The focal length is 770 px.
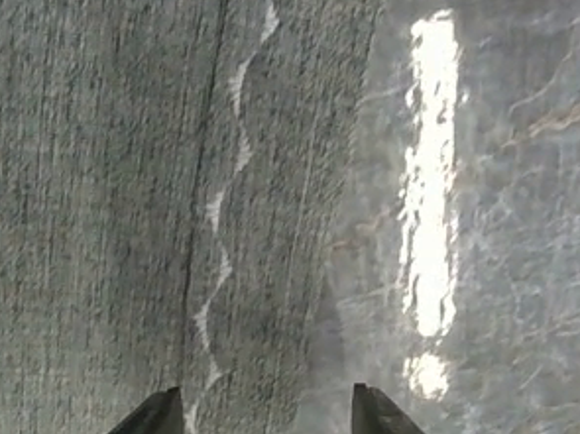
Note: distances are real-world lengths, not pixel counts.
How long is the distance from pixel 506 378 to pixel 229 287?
64 millimetres

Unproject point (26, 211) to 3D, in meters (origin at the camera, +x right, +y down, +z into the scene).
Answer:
(-0.049, -0.001, 0.142)

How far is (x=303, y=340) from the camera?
157 millimetres

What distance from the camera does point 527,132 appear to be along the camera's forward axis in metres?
0.147

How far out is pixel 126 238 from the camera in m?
0.146

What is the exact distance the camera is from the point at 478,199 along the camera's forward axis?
0.493ft

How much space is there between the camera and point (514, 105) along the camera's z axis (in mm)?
145

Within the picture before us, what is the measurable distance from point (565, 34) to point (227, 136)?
0.206 ft

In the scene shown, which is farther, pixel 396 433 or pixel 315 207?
pixel 315 207

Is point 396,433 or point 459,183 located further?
point 459,183

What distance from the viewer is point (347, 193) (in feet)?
0.484

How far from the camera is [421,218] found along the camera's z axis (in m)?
0.150

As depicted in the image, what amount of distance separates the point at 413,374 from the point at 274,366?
0.098 ft

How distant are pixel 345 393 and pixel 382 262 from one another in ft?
0.101

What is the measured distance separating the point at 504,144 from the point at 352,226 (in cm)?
3.2

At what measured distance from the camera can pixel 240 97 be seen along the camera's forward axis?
140 millimetres

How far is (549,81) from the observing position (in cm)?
14.4

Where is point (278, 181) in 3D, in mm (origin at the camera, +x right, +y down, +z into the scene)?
(-2, -6, 145)

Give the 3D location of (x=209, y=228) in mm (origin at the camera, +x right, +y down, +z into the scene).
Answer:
(-15, 2, 147)
